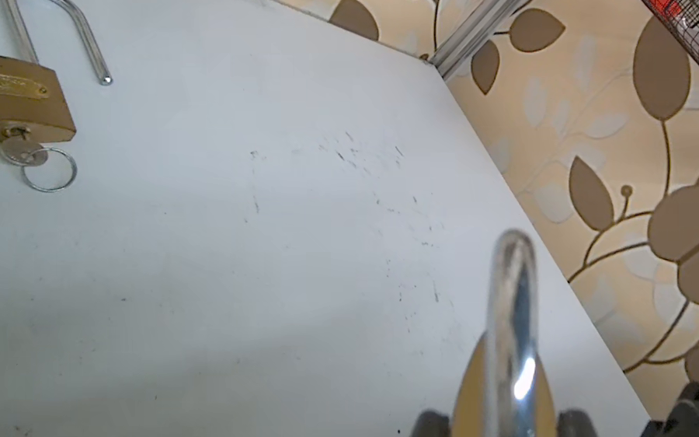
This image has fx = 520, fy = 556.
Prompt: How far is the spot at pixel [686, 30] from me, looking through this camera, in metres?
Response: 0.521 m

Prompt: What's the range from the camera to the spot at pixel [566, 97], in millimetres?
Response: 730 mm

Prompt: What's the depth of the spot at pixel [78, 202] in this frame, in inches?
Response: 13.4 in

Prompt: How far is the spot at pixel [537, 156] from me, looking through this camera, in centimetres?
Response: 76.6 cm

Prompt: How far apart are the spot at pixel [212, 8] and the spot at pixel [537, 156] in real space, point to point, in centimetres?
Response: 48.6 cm

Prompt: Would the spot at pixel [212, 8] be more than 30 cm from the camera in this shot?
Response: yes

